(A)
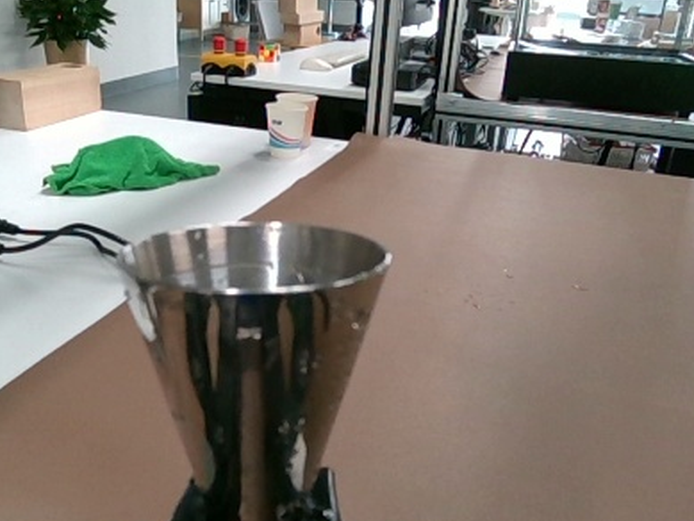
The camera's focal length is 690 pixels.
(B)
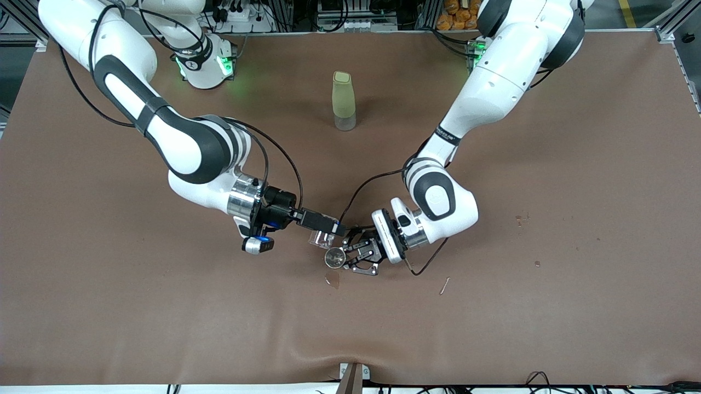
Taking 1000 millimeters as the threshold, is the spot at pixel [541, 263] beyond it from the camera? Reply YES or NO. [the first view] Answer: NO.
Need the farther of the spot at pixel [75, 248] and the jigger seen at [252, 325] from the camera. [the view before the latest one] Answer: spot at pixel [75, 248]
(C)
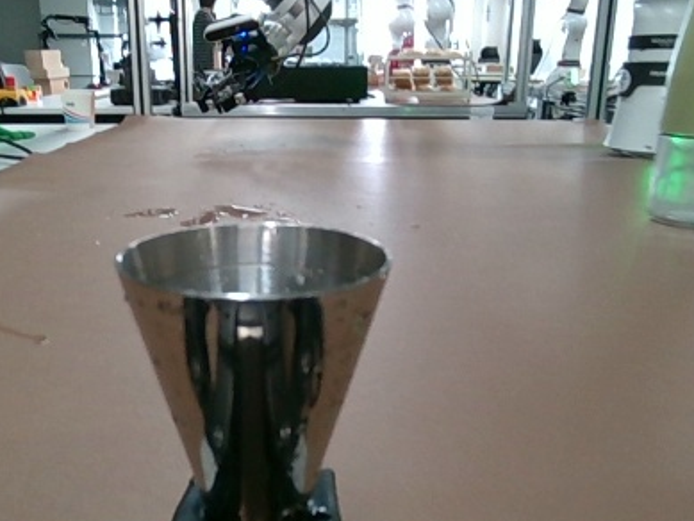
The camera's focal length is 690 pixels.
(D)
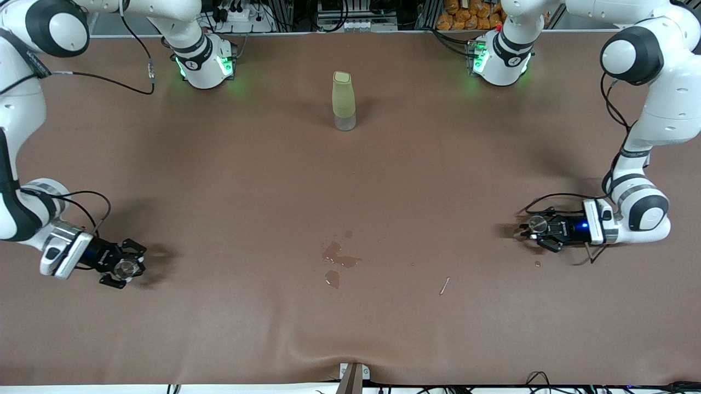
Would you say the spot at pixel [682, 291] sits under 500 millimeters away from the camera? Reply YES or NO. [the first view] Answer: NO.
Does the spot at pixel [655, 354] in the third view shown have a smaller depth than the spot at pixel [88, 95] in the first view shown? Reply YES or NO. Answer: YES.
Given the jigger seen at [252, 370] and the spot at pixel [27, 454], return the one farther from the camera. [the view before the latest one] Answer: spot at pixel [27, 454]
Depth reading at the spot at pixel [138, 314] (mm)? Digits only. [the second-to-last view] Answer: 107
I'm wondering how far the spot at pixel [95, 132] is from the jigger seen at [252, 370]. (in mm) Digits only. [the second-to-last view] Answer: 1550
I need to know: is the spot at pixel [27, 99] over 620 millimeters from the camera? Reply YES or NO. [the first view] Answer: YES.
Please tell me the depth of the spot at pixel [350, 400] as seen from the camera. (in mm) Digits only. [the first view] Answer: 506
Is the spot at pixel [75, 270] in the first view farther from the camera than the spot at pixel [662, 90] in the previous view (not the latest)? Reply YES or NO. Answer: NO.
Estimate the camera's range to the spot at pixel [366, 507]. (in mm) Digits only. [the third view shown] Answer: 242
